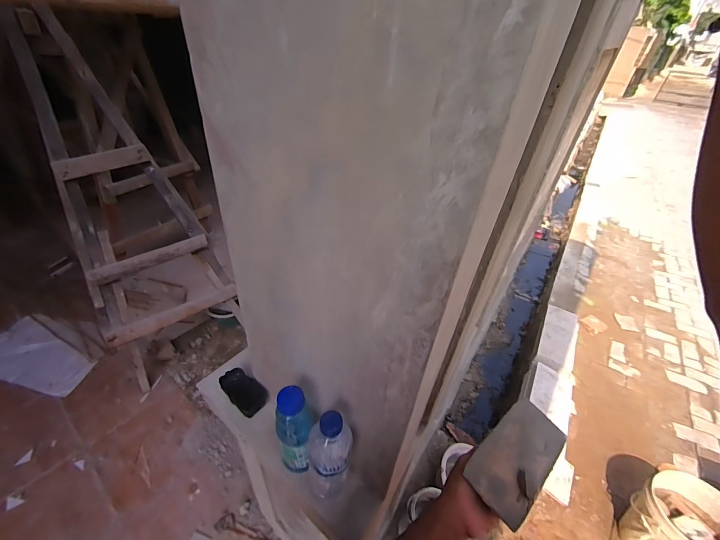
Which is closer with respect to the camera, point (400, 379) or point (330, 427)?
point (400, 379)

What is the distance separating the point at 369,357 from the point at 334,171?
22.2cm

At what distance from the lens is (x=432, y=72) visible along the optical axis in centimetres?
20.6

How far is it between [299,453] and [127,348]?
115.9 cm

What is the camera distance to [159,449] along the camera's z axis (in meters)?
1.245

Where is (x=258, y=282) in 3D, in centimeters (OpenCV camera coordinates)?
(-15.5, 1.9, 49.5)

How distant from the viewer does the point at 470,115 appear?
20.3 centimetres

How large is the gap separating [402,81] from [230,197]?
0.953ft

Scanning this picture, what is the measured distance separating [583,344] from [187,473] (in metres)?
2.258

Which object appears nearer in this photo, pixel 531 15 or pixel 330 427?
pixel 531 15

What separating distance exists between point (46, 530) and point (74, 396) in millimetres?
477

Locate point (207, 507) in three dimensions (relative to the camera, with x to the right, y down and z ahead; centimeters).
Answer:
(-53.4, 83.2, 113.1)

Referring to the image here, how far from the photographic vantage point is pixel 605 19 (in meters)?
0.648

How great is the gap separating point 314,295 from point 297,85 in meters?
0.237

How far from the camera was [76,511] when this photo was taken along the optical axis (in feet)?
3.532

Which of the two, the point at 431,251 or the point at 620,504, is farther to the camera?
the point at 620,504

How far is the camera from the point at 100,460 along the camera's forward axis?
1192 mm

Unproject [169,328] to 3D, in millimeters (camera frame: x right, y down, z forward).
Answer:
(-900, 278, 1526)

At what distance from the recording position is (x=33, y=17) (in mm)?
897

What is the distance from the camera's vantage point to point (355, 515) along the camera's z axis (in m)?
0.530

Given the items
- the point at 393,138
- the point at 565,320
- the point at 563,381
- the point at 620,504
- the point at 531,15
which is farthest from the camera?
the point at 565,320

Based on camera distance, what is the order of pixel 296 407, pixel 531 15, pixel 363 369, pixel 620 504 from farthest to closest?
pixel 620 504 → pixel 296 407 → pixel 363 369 → pixel 531 15

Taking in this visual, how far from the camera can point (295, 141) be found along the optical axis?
317 mm
